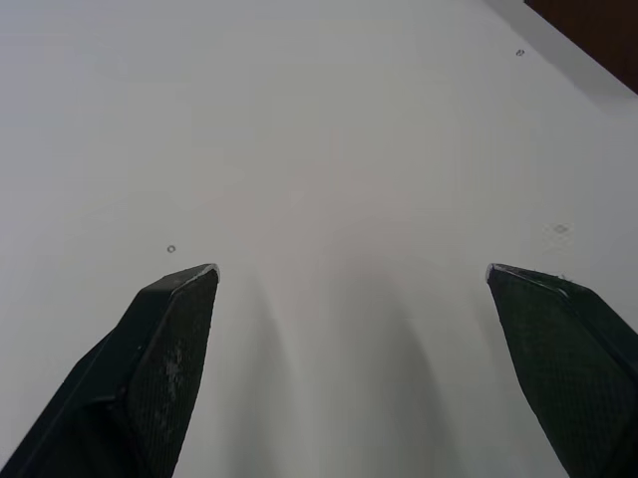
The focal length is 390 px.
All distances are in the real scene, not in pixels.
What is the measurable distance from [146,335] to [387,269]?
0.324 ft

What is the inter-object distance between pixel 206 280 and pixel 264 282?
57 mm

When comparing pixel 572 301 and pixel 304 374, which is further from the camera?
pixel 304 374

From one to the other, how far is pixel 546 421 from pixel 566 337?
1.8 cm

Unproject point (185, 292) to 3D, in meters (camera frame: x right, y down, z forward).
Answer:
(-0.026, 0.011, 0.078)

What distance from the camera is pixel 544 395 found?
7.6 cm

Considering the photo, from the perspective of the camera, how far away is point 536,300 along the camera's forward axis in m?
0.08

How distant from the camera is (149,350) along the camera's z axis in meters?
0.06

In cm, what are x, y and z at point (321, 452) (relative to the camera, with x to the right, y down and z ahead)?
(0.1, 6.6, 11.9)

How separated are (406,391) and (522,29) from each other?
208 millimetres

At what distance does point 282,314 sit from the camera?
0.14 metres

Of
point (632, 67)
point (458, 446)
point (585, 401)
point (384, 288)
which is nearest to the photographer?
point (585, 401)

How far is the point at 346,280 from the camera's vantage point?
146 millimetres

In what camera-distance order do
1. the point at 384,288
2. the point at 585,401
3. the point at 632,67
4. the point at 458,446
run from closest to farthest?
the point at 585,401 < the point at 458,446 < the point at 384,288 < the point at 632,67

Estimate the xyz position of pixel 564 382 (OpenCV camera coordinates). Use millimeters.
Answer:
(44, 26, 70)

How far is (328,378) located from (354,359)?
0.035 feet

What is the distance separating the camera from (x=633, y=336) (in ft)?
0.20

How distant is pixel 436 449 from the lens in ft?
0.38

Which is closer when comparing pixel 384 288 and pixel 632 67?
pixel 384 288

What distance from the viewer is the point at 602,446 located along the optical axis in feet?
0.20

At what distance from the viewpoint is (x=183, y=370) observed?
0.07 m

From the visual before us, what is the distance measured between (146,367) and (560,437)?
0.07 metres

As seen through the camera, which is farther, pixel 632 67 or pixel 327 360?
pixel 632 67
